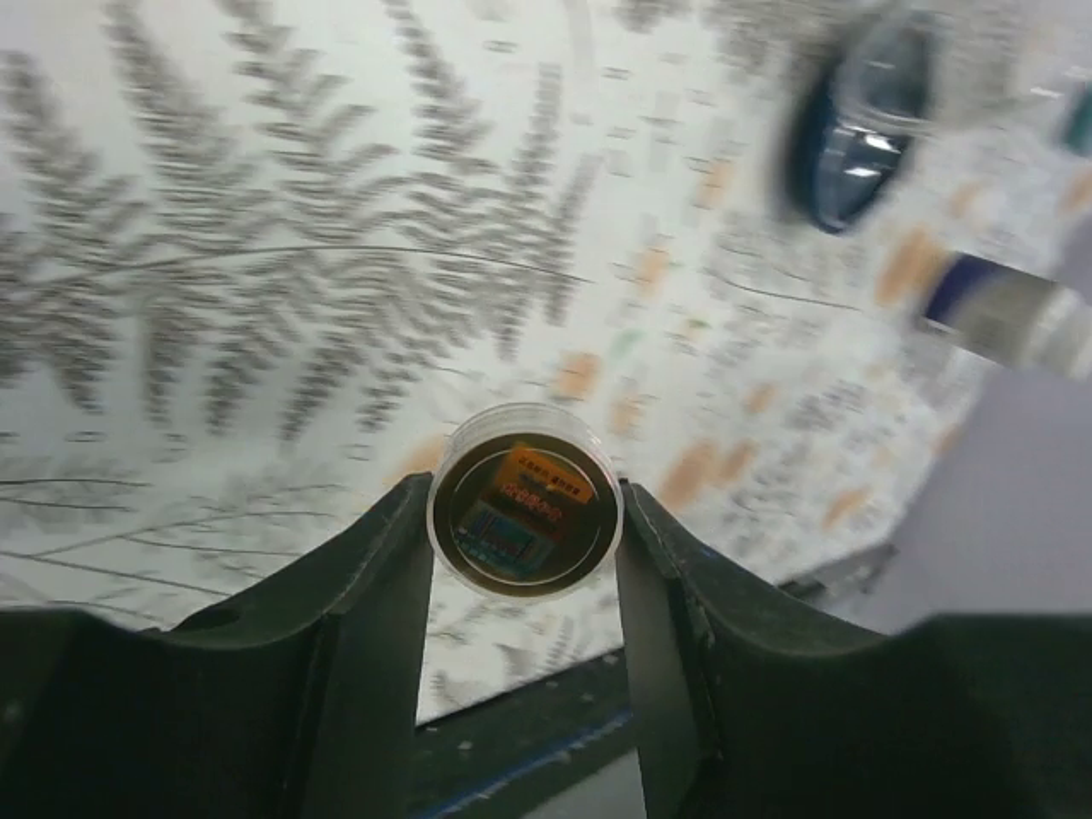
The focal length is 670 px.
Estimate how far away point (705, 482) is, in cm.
32.7
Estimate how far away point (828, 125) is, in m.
0.216
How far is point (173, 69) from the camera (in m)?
0.109
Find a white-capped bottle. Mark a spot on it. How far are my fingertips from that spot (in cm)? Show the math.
Where the fingertips would meet: at (526, 496), depth ≈ 14.9 cm
White-capped bottle: at (1014, 316), depth ≈ 35.6 cm
Forward = object depth - fingertip depth = 35.6 - 14.9 = 20.7 cm
Right of the fingertips ≈ 26.1 cm
Down from the fingertips ≈ -7.1 cm
Total distance = √(forward² + right² + down²) = √(20.7² + 26.1² + (-7.1)²) = 34.1 cm
